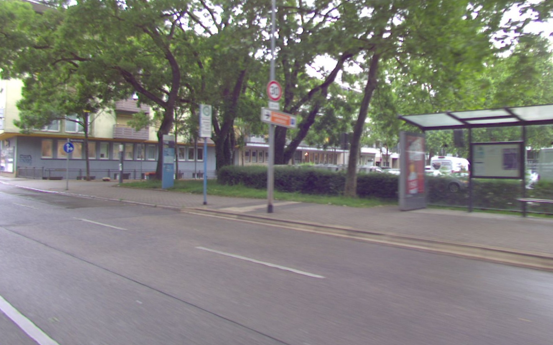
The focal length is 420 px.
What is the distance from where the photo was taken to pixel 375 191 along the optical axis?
1640cm

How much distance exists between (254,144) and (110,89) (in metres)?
27.9

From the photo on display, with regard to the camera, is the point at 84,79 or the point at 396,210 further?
the point at 84,79

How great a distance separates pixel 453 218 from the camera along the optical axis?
10575 mm

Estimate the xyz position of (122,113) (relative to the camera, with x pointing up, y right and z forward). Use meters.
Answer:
(6.01, -15.85, 44.87)

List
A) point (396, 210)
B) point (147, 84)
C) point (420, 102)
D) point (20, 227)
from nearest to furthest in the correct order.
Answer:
point (20, 227), point (396, 210), point (420, 102), point (147, 84)

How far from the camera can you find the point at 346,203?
46.5ft

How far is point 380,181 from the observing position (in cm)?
1607

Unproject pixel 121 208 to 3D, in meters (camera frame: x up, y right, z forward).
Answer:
(-1.21, -5.40, 15.32)

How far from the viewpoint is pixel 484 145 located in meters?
11.6

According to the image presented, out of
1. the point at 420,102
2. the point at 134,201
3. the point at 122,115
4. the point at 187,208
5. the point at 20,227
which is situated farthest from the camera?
the point at 122,115

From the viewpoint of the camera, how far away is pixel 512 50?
9.24 metres

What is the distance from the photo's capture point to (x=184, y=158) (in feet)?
169

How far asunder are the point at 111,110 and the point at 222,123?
16.2 meters

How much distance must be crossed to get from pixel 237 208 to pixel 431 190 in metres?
6.88

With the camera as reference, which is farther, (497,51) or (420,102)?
(420,102)

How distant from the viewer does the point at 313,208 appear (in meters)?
13.3

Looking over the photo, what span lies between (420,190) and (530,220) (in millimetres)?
3227

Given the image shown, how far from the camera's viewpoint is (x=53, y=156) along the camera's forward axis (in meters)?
41.4

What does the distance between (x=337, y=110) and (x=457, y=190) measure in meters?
12.2

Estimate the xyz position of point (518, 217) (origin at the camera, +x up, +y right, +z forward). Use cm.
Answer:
(-118, 640, 1051)

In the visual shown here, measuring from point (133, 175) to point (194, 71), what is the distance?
18.0m

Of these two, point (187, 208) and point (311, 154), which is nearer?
point (187, 208)
